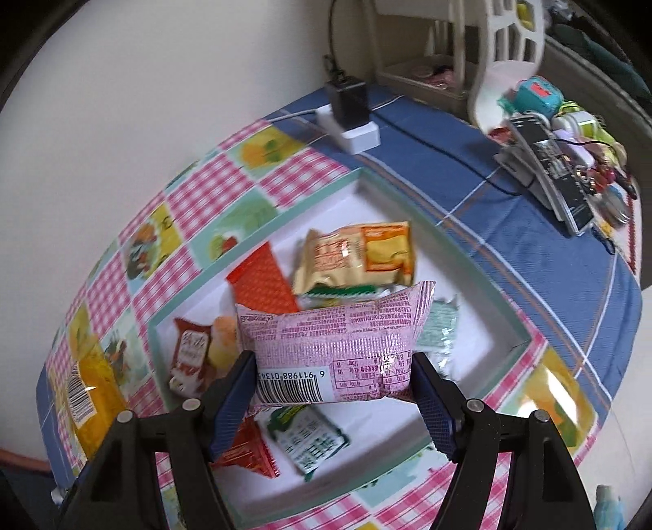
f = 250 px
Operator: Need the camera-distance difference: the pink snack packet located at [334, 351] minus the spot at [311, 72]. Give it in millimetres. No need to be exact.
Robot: -262
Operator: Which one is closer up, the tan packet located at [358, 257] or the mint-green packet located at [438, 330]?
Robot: mint-green packet
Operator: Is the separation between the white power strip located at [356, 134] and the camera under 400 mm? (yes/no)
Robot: yes
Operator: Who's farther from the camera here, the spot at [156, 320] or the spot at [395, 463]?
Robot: spot at [156, 320]
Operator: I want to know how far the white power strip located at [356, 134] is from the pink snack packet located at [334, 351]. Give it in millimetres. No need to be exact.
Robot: 278
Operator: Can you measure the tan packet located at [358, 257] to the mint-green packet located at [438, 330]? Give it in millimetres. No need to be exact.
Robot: 80
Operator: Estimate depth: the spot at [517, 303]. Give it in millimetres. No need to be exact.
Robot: 181
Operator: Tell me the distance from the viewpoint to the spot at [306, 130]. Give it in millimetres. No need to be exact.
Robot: 335
